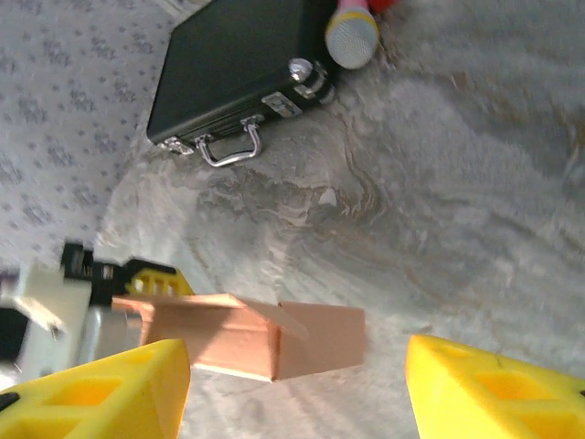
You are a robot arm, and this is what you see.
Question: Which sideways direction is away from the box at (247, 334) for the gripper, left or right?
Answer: Right

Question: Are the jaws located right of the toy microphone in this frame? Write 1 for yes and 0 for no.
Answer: 0

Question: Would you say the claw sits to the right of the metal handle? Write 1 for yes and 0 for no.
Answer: 1

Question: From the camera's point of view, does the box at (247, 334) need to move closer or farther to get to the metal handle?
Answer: Farther

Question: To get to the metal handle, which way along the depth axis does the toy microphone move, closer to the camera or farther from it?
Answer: Farther

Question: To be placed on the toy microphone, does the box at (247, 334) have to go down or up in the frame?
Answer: Up

